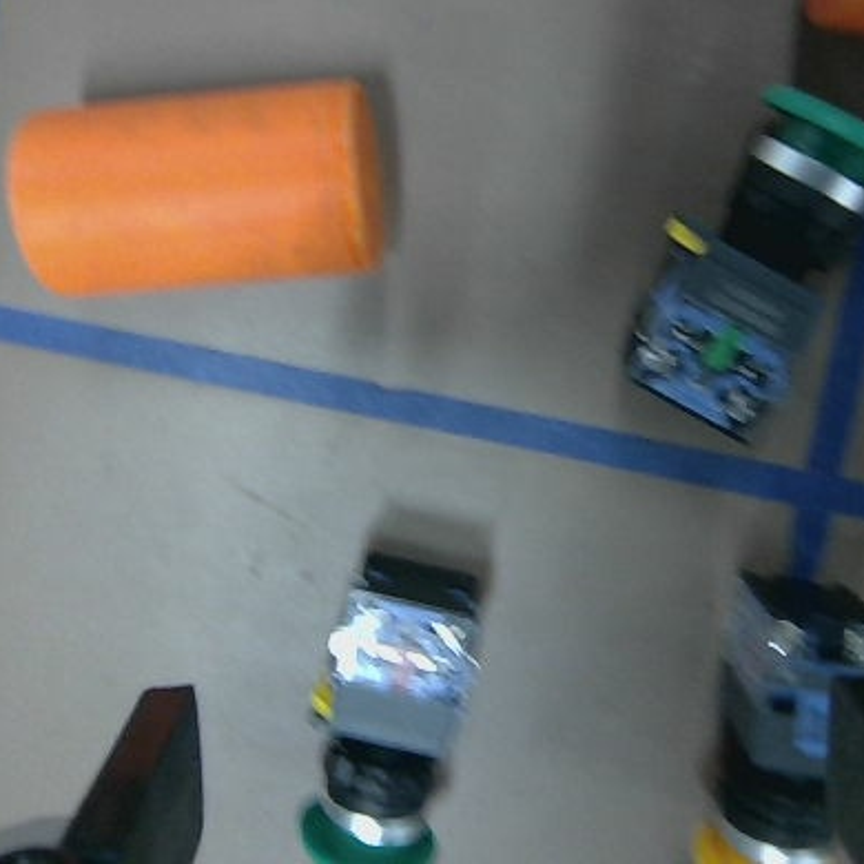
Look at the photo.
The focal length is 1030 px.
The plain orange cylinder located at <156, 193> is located one hundred forty millimetres from the end effector's fingertips.
